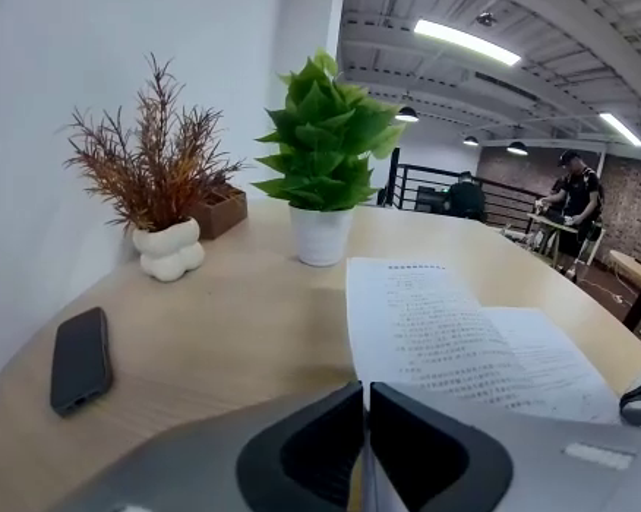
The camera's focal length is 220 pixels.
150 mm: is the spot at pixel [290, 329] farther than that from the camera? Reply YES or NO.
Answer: YES
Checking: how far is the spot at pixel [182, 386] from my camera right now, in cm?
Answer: 16.4 cm
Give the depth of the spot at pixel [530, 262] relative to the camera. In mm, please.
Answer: 409 mm
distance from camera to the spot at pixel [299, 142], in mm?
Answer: 284 mm
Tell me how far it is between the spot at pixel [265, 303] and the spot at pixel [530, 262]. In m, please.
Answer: 0.625 m
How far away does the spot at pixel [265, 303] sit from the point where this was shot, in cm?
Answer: 27.5 cm
